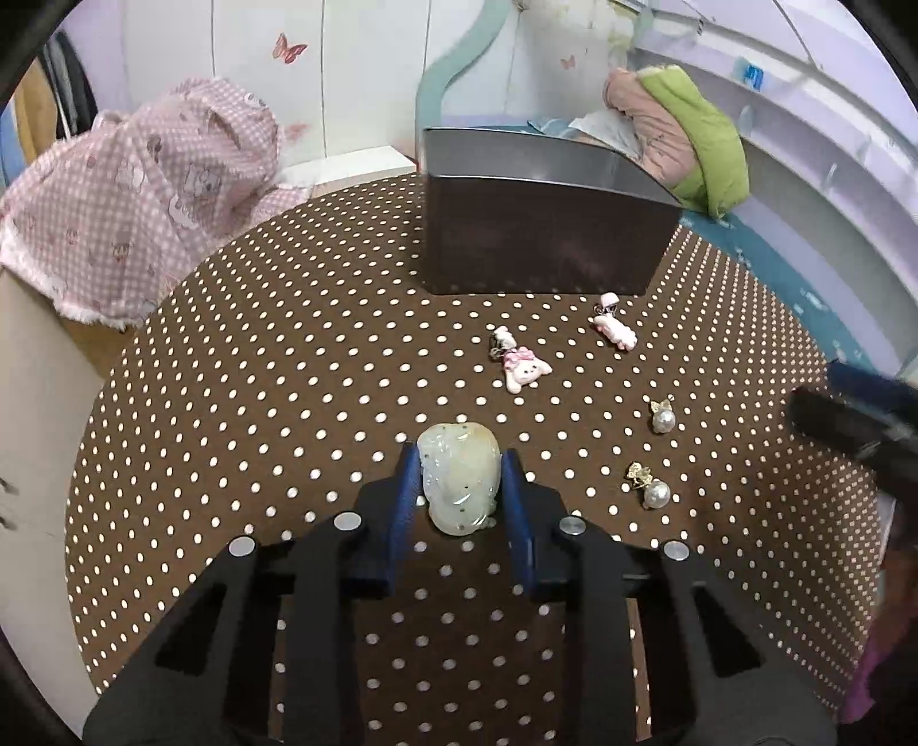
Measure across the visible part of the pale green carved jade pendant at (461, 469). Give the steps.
True size ~ 4.0 cm
Edge pixels: (455, 423), (471, 534)
Size in pixels = sqrt((471 - 455)**2 + (534 - 423)**2) = 112 px
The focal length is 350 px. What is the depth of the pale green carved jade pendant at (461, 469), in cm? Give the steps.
Depth = focal length * true size / size in pixels = 350 * 4.0 / 112 = 12.5 cm
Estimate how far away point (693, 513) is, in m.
0.120
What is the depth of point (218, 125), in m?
0.594
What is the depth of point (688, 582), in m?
0.052
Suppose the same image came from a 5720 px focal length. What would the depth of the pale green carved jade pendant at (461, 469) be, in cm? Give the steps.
Depth = focal length * true size / size in pixels = 5720 * 4.0 / 112 = 204.3 cm
